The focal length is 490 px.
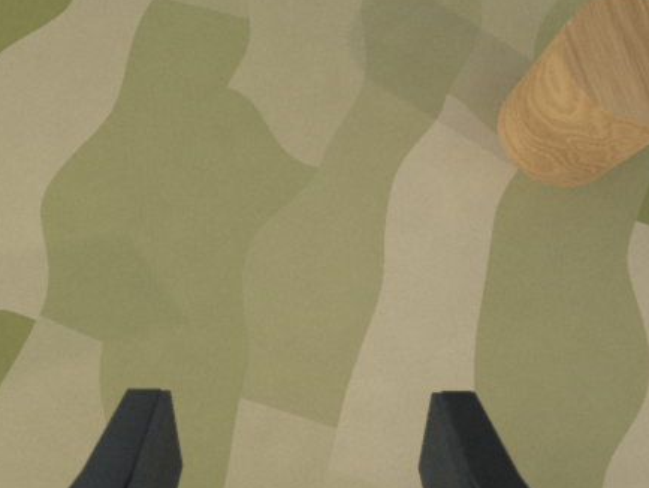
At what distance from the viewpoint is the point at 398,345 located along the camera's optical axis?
0.571 feet

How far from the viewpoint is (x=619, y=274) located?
18.8 centimetres

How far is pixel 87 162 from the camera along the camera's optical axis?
182 millimetres

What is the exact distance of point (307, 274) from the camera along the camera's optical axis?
0.18 meters

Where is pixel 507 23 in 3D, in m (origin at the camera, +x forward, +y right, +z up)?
(0.215, 0.080, 0.096)

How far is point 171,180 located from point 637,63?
0.16m

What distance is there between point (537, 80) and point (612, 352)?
0.326 ft

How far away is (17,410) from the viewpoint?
15.7cm

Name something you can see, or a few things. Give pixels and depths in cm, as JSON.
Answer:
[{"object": "cylinder", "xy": [606, 90], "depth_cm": 15.1}]

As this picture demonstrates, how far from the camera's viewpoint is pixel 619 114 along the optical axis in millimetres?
150

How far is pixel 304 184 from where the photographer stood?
18.7 cm

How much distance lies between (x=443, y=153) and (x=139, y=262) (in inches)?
4.85

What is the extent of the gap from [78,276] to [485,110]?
0.17m

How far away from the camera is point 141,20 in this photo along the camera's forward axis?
20.1 cm

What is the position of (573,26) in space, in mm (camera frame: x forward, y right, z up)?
(157, 78, 69)
